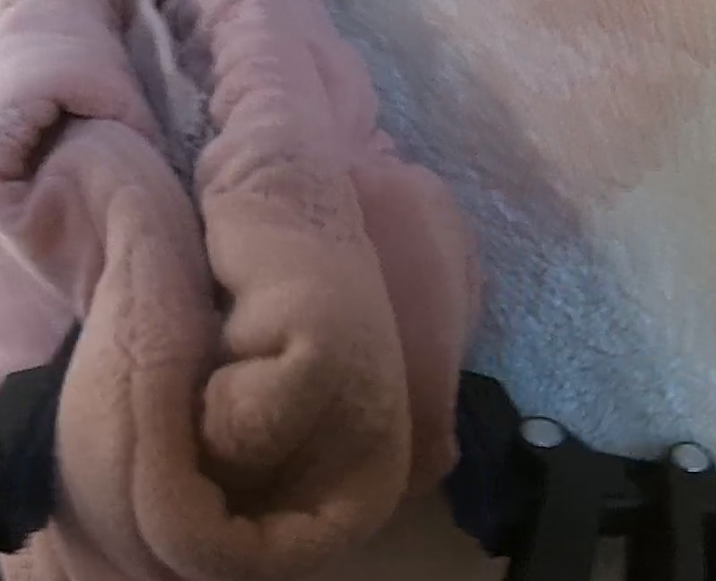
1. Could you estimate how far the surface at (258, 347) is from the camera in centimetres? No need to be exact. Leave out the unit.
8
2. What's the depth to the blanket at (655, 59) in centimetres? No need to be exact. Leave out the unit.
8
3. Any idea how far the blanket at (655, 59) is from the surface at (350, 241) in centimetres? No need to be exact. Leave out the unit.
7
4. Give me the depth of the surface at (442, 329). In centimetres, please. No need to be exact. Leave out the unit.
10
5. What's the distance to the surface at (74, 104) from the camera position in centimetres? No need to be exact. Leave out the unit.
9
